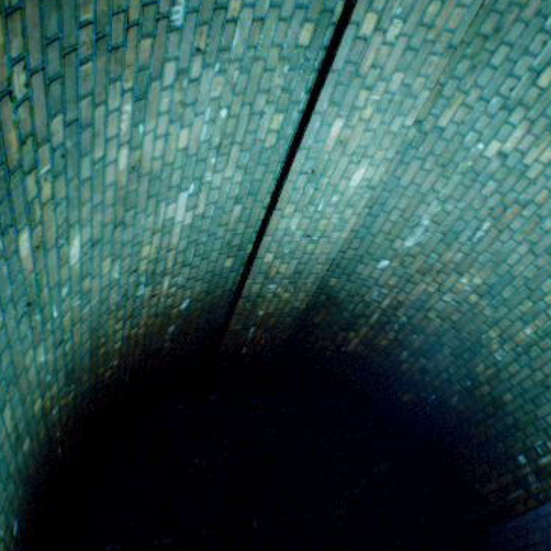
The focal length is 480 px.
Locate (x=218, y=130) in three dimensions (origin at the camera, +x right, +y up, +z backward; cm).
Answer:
(-36, 93, -312)

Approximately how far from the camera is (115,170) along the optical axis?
260 centimetres

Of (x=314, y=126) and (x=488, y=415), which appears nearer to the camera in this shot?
(x=314, y=126)

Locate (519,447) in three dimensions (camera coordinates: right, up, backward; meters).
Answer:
(2.48, -1.74, -4.80)

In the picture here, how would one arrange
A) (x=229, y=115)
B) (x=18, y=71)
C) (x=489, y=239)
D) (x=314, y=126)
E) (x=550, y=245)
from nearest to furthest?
(x=18, y=71) < (x=229, y=115) < (x=314, y=126) < (x=550, y=245) < (x=489, y=239)

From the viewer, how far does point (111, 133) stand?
7.80ft

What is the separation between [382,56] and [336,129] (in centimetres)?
58

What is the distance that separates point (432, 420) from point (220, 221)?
3.72m

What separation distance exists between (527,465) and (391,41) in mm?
4202

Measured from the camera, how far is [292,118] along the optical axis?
3.39 m

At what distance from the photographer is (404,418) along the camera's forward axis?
617 centimetres

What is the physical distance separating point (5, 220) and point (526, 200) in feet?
12.1

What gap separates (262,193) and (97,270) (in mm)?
1445

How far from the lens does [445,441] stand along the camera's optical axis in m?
5.72

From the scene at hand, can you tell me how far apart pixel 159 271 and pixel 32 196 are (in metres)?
1.91

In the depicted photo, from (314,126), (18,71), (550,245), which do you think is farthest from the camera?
(550,245)

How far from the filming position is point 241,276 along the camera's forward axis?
189 inches

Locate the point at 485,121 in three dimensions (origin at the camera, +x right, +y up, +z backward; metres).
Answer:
(1.59, 1.16, -3.57)

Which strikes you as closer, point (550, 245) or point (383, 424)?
point (550, 245)

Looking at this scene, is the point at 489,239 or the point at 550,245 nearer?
the point at 550,245

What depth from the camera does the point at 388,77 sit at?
316 centimetres

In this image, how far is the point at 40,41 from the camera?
5.39 feet

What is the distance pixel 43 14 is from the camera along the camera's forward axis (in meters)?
1.60
